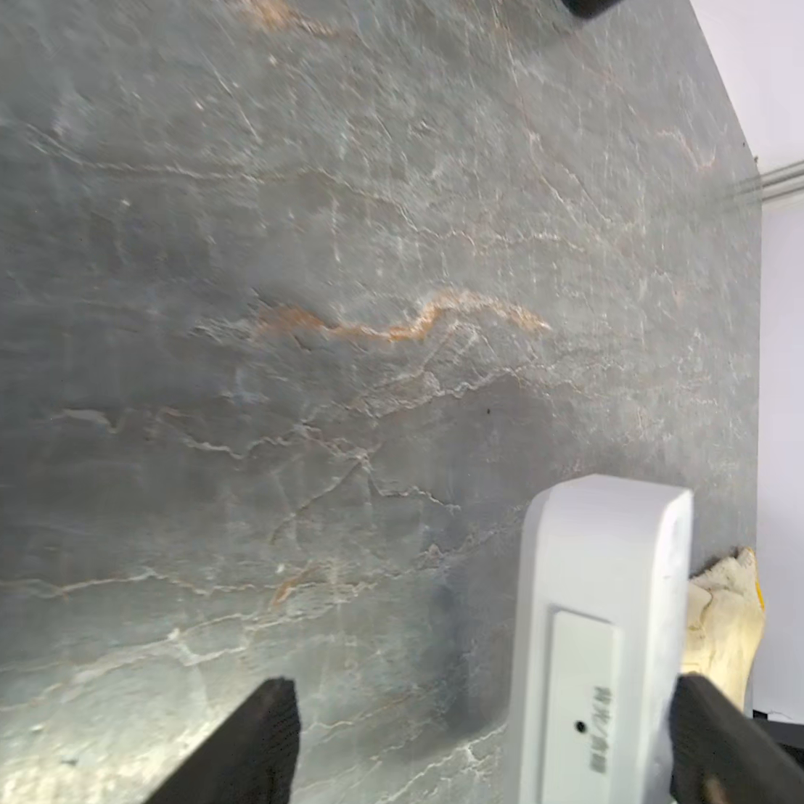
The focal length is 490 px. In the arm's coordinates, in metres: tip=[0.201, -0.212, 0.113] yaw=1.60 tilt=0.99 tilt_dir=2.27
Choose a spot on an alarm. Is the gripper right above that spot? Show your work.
Alarm: pixel (599, 640)
Where the gripper would land: (246, 615)
Error right in the picture ≈ 0.058 m
Error up in the picture ≈ -0.004 m
Picture right, in the arm's axes = (cos(yaw), sin(yaw)) = (cos(1.60), sin(1.60)) = (-0.029, 1.000)
Picture up, in the arm's axes = (-sin(yaw), cos(yaw)) = (-1.000, -0.029)
Move = error right × picture right + error up × picture up = 0.058 × (-0.029, 1.000) + (-0.004) × (-1.000, -0.029) = (0.002, 0.058) m
Goal = tip + move = (0.201, -0.212) + (0.002, 0.058) = (0.203, -0.154) m
Distance to move = √(0.002² + 0.058²) = 0.058 m
Lined up (within 0.02 m)? 0.058 ≥ 0.02, so no
